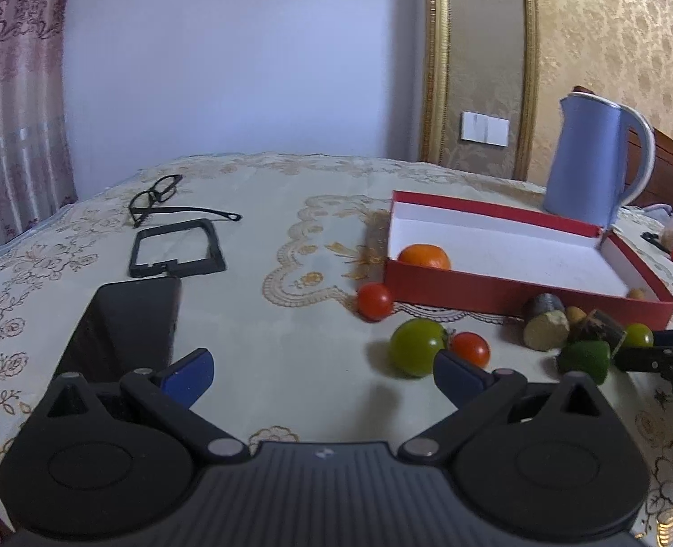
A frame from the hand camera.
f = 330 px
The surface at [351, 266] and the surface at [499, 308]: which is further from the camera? surface at [351, 266]
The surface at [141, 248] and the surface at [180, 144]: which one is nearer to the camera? surface at [141, 248]
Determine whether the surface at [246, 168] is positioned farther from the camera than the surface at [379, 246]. Yes
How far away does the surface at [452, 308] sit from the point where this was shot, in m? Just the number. 0.251
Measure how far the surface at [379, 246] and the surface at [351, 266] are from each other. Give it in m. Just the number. 0.056
